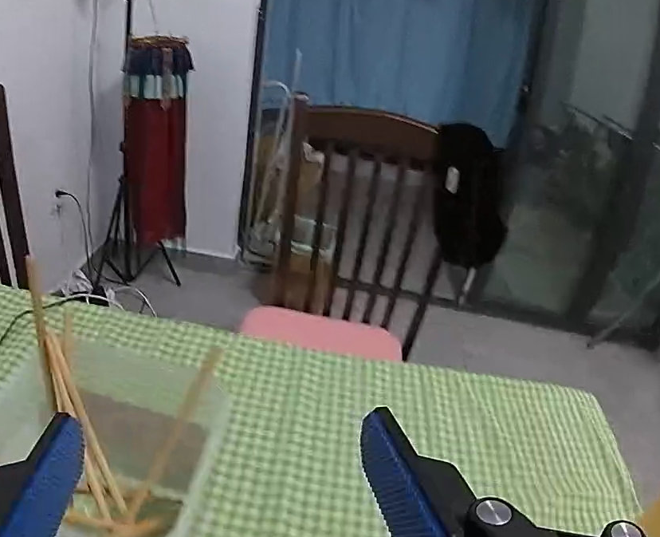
Q: Please tell me whether the spot at pixel (236, 181) or the spot at pixel (444, 302) is farther from the camera.
A: Farther: the spot at pixel (444, 302)
Q: From the camera's point of view, which is nearer: the spot at pixel (457, 199) or the spot at pixel (436, 313)?
A: That's the spot at pixel (457, 199).
Q: So how far away from us is the spot at pixel (486, 56) in this picture?
A: 8.9 feet.
